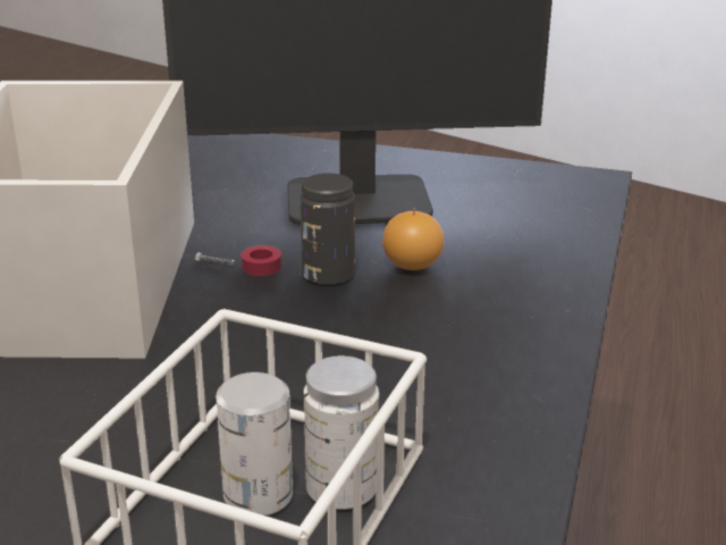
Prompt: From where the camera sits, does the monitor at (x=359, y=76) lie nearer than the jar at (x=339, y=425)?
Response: no

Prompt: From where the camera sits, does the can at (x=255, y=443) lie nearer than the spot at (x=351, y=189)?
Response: yes

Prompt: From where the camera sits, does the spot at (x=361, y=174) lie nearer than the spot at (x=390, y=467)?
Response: no

